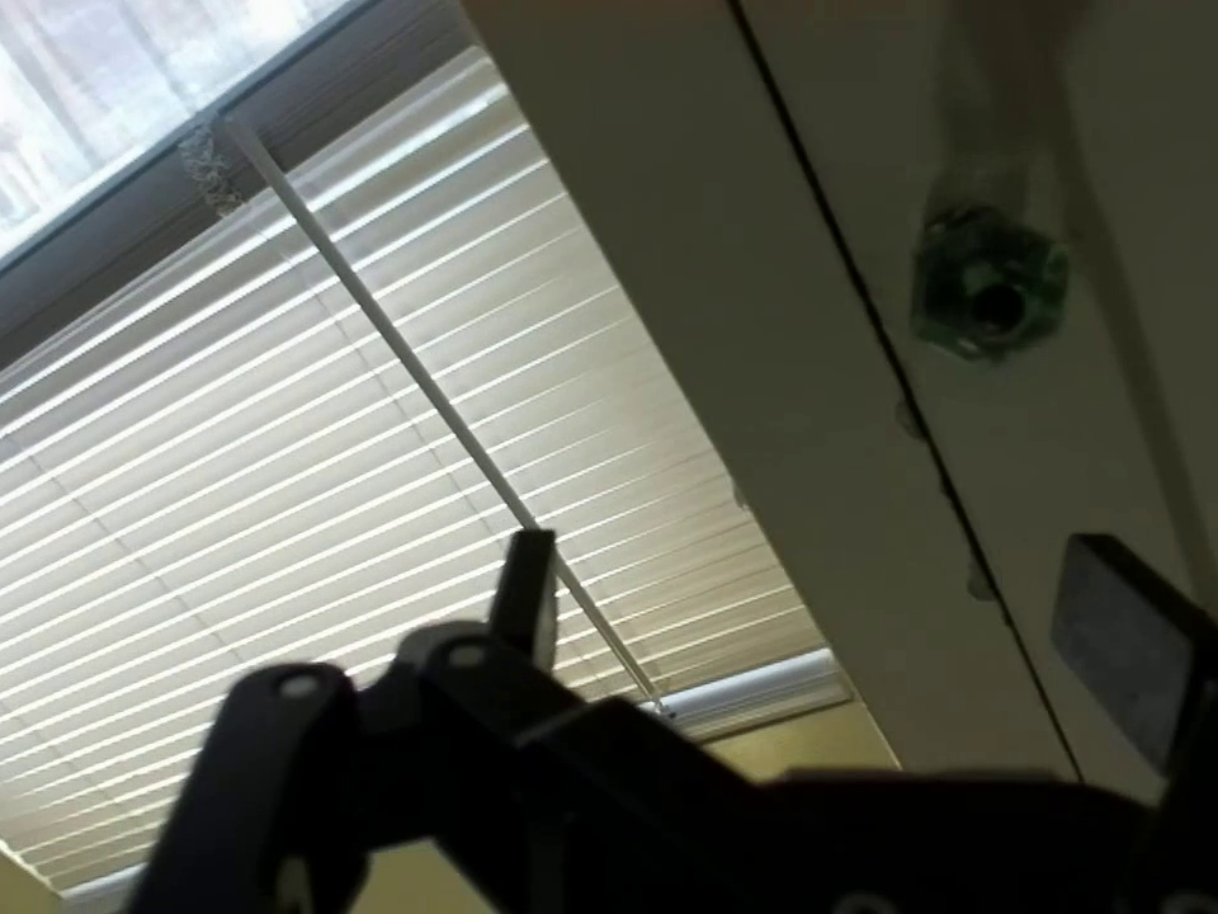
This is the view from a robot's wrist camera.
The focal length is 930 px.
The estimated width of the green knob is 2.6 cm.
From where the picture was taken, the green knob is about 16.9 cm away.
